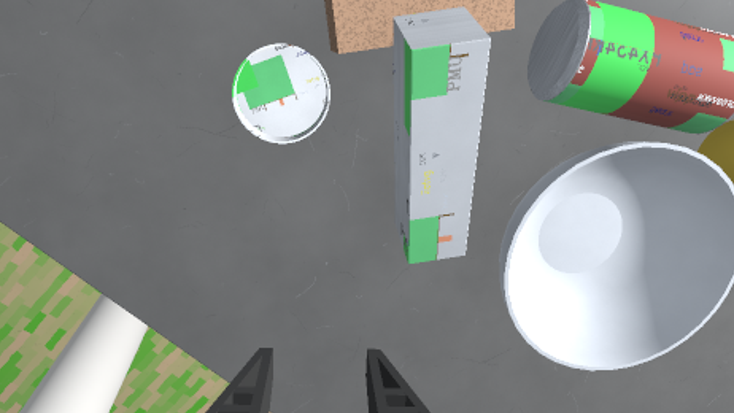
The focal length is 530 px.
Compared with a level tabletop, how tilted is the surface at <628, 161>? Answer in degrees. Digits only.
50
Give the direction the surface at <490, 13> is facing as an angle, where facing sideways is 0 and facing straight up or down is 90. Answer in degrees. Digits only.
90
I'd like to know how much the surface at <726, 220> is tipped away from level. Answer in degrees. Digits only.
79
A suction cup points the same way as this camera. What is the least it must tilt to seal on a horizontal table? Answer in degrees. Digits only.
20
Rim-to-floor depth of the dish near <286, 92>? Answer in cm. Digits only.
1.6
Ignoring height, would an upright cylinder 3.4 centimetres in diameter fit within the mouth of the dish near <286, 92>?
Yes
